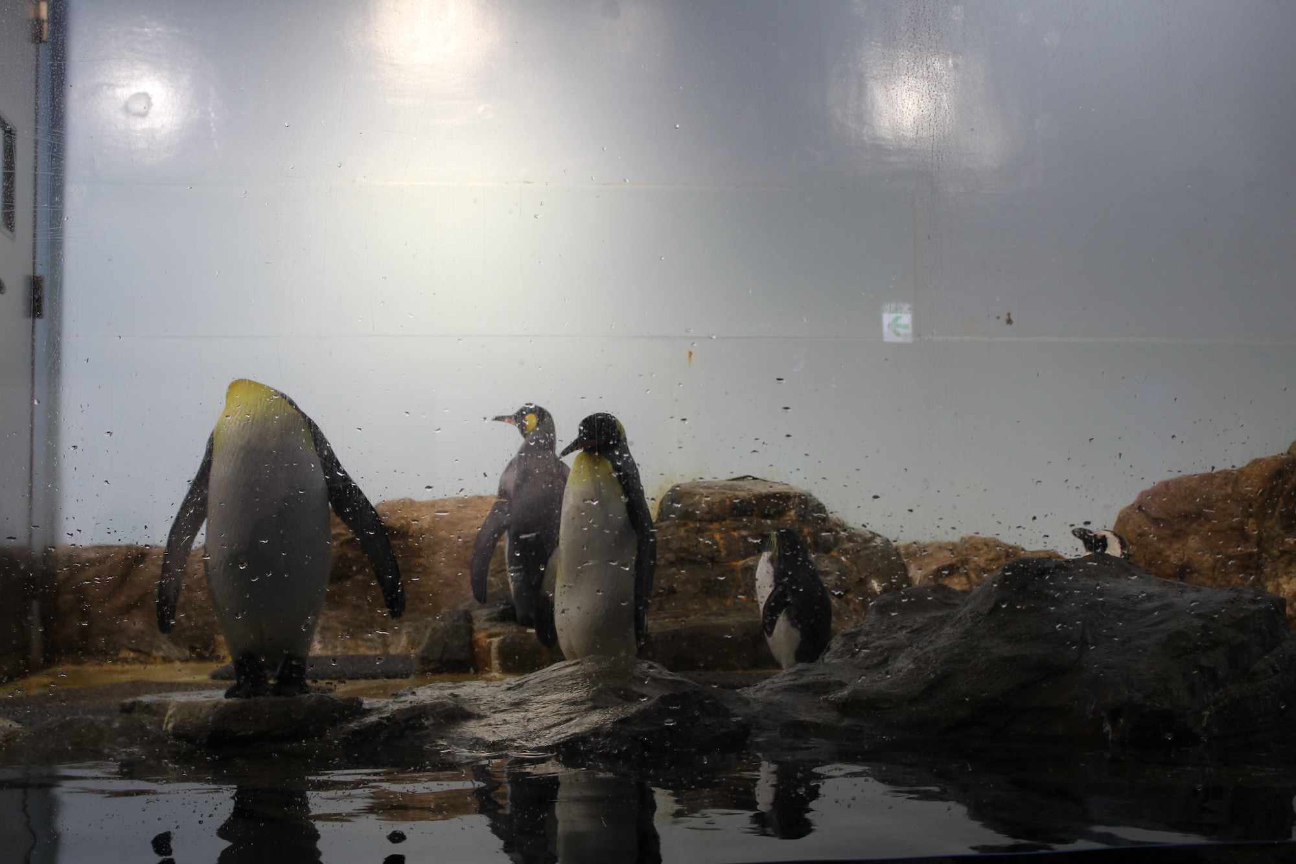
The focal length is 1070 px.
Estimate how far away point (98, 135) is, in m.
3.177
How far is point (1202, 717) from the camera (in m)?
2.530
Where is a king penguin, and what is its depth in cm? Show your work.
Position in the image: (271, 535)
Edges: (268, 387), (271, 693)
Span in pixels = sqrt((271 - 268)^2 + (693 - 387)^2) = 306 px
Real span ≈ 84.8 cm
Distance from the camera = focal length * real span / span in pixels = 1070 * 84.8 / 306 = 296.5 cm
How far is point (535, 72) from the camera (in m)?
3.274
